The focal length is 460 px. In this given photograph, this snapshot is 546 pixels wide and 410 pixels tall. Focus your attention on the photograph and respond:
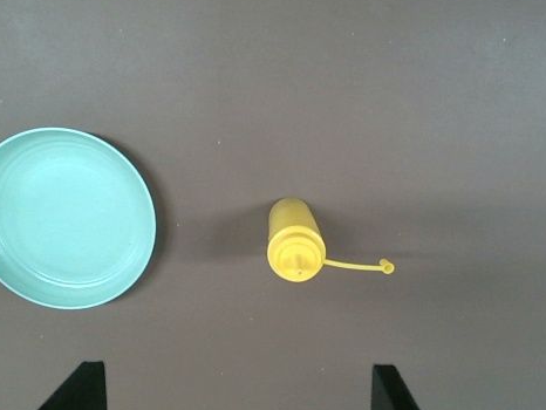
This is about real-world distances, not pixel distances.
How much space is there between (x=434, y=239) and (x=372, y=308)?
10.6 centimetres

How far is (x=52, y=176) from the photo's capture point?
0.485m

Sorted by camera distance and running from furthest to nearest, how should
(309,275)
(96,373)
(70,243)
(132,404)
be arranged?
(132,404)
(70,243)
(309,275)
(96,373)

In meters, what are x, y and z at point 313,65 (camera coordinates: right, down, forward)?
(0.042, -0.145, 0.469)

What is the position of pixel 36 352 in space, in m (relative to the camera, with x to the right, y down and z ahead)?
(-0.282, 0.175, 0.534)

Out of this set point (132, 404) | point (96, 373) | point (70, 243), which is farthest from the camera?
point (132, 404)

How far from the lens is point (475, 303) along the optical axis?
1.726 feet

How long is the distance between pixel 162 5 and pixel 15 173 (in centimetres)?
23.5

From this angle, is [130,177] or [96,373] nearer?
[96,373]

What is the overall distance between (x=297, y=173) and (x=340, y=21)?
162 millimetres

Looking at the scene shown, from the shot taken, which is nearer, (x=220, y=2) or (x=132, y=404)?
(x=220, y=2)

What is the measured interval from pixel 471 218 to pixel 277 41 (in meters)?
0.286

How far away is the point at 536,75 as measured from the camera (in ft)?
1.551

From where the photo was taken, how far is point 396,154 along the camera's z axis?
48.8 centimetres

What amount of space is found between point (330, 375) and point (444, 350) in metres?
0.139

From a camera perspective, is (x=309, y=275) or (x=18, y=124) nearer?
(x=309, y=275)

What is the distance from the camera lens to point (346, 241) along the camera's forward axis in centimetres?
50.9

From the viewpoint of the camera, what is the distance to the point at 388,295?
1.714ft

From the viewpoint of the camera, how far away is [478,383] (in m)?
0.549

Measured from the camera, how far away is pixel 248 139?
485mm

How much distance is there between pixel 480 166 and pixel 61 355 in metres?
0.529

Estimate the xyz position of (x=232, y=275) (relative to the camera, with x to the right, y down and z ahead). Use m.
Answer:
(-0.046, 0.081, 0.517)

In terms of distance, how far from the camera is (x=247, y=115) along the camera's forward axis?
48.0 cm
